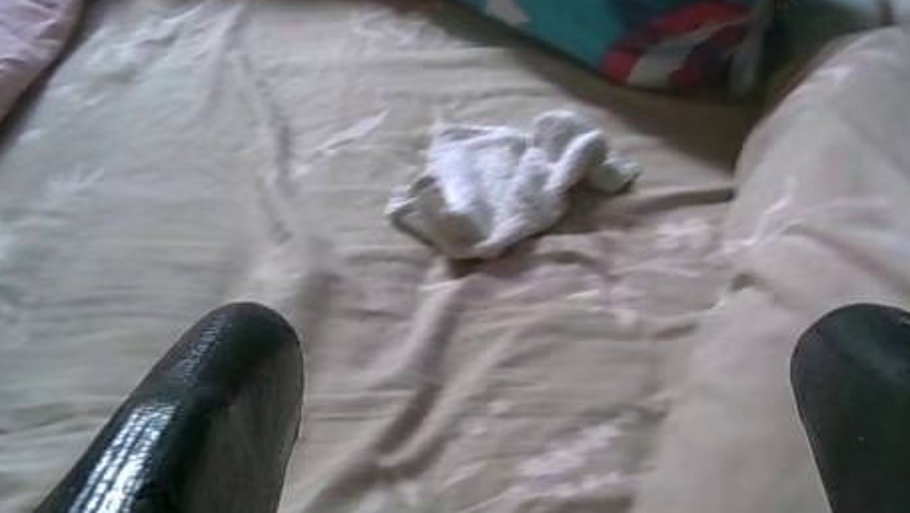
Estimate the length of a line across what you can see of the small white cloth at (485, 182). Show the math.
True size ~ 17.5 cm
Endpoints: (399, 227), (594, 126)
Size in pixels = sqrt((594 - 399)**2 + (227 - 126)**2) = 220 px
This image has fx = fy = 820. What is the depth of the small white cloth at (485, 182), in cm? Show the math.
Depth = focal length * true size / size in pixels = 820 * 17.5 / 220 = 65.2 cm
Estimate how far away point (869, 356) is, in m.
0.088
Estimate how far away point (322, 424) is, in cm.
48.9
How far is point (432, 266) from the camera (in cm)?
60.0
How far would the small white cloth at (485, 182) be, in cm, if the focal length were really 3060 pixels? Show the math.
Depth = focal length * true size / size in pixels = 3060 * 17.5 / 220 = 243.4 cm
